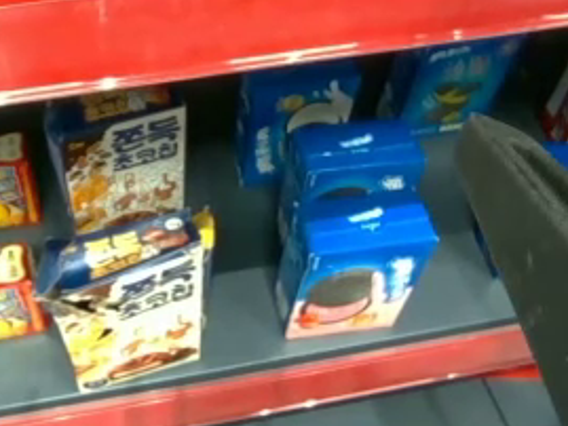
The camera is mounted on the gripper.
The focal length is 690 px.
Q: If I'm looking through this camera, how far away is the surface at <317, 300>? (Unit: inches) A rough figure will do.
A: The surface at <317, 300> sits 21 in from the camera.
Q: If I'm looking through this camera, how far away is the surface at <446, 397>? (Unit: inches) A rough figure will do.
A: The surface at <446, 397> sits 36 in from the camera.
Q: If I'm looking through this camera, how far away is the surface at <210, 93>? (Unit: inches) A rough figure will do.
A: The surface at <210, 93> sits 27 in from the camera.
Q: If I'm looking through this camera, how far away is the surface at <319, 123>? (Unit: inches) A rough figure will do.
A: The surface at <319, 123> sits 24 in from the camera.
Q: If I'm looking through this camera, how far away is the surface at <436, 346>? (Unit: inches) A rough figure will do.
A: The surface at <436, 346> sits 23 in from the camera.
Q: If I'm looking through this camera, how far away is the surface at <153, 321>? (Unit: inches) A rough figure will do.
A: The surface at <153, 321> sits 19 in from the camera.
